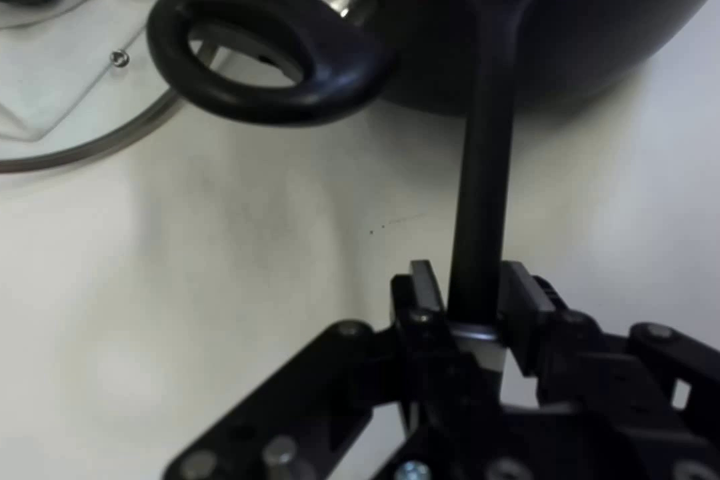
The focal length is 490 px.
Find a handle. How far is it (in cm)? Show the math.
Position in the image: (290, 31)
Opposite edges: (155, 62), (395, 62)
Apparent size = 395 − 155 = 240 px
Physical size ≈ 7.8 cm
Depth = focal length × physical size / apparent size = 490 × 7.8 / 240 = 15.9 cm
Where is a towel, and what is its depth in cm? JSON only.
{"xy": [29, 52], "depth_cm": 28.0}
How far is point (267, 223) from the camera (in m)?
0.25
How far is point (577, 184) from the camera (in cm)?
25.5
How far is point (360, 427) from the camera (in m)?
0.12
